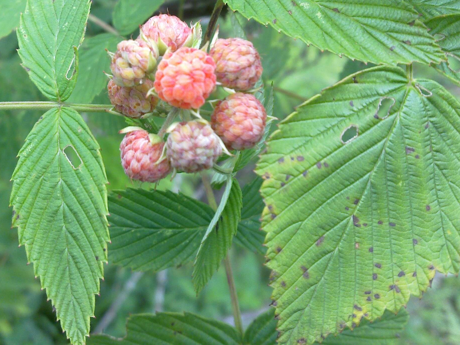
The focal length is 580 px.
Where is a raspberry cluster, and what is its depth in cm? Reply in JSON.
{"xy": [185, 94], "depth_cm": 10.8}
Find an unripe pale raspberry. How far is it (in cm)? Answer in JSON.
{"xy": [185, 78], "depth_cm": 10.8}
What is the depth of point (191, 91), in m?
0.108
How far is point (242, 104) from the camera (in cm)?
11.3
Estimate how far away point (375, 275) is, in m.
0.112
